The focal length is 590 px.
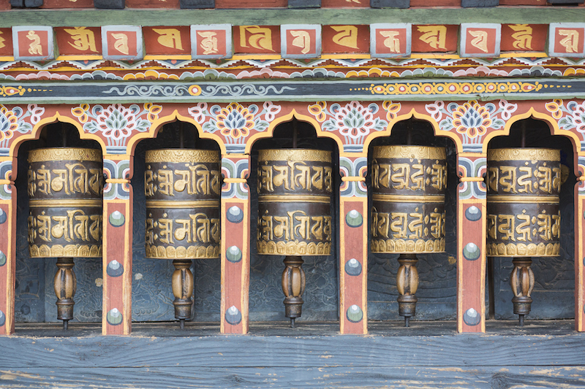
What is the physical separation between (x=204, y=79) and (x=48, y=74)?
70 cm

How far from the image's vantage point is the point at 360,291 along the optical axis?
105 inches

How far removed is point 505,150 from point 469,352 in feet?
3.12

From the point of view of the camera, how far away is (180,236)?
275cm

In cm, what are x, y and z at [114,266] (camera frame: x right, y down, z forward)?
(-81, 33, 270)

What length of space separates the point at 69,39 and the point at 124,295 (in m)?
1.17

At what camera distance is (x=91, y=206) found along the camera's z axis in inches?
112

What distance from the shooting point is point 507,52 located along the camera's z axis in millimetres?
2580

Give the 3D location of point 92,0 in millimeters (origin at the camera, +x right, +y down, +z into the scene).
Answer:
(-867, -843, 2557)

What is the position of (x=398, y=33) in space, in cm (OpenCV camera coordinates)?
(45, -68, 250)

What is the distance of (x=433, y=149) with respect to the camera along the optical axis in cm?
280

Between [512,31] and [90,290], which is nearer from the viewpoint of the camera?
[512,31]

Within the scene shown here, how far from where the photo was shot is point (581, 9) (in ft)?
8.13

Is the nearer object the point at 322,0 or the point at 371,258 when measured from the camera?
the point at 322,0

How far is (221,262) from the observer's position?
8.83 ft

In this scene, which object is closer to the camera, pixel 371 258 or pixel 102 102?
pixel 102 102

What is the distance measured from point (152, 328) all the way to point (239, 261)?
611 millimetres

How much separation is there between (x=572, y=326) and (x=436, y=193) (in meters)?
0.94

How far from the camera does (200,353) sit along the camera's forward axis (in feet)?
8.65

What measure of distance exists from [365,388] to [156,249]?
1.15 metres

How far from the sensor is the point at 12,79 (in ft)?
8.84
